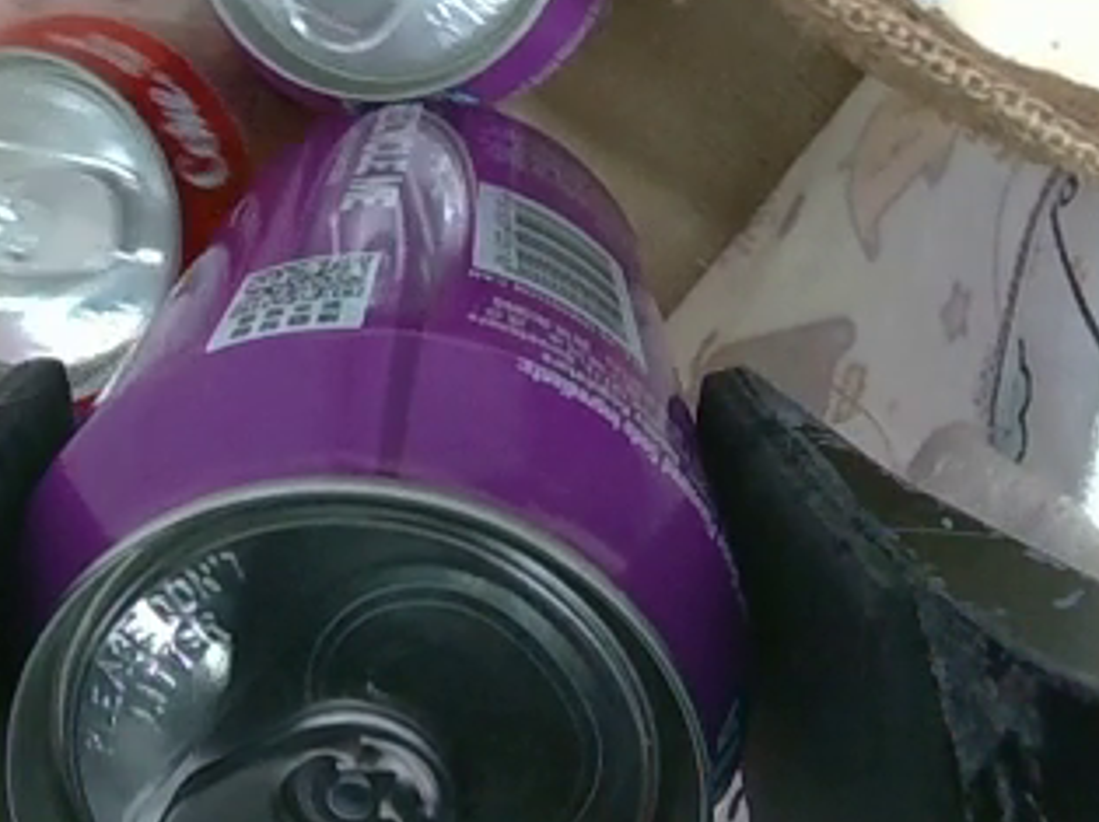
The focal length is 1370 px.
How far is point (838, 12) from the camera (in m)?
0.15
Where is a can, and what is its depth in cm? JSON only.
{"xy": [379, 708], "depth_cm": 10.0}
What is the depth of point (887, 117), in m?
0.23
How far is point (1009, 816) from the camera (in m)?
0.08
